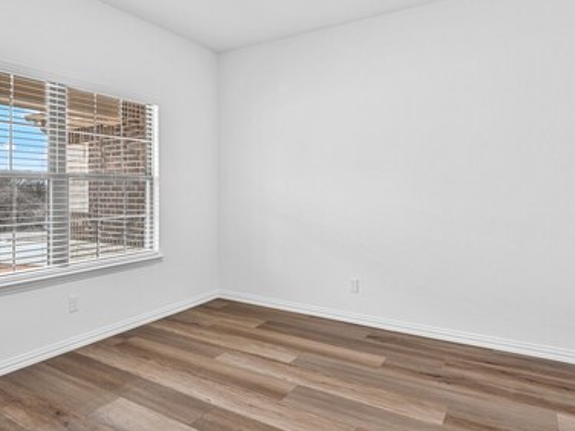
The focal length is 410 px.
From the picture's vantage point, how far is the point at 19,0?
2543mm

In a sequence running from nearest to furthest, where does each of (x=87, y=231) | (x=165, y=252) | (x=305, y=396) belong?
(x=305, y=396) → (x=87, y=231) → (x=165, y=252)

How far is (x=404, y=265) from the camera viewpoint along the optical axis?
3.43 meters

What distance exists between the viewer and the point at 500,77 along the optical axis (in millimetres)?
2998

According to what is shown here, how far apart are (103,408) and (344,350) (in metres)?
1.65

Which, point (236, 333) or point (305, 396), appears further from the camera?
point (236, 333)

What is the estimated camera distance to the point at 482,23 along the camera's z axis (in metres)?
3.04

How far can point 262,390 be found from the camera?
2.44 m

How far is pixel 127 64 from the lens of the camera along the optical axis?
10.8 ft

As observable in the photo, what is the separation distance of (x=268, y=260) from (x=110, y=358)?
1735mm

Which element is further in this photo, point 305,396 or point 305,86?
point 305,86

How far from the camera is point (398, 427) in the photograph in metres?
2.11

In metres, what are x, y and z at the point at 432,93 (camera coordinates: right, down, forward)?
(1.13, -0.97, 3.25)

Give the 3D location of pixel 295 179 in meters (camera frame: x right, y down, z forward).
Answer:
(0.07, -0.35, 3.91)

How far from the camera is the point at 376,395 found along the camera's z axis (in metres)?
2.42

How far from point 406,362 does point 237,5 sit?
296 cm

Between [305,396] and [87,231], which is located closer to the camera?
[305,396]

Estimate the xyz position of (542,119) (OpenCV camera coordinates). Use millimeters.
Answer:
(1758, -669, 2891)

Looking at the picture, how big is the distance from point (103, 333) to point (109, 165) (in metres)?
1.33

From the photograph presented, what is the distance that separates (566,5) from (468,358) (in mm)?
2490

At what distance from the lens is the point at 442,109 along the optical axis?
321cm

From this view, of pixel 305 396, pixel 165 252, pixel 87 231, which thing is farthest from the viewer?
pixel 165 252

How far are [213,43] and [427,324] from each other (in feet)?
10.7
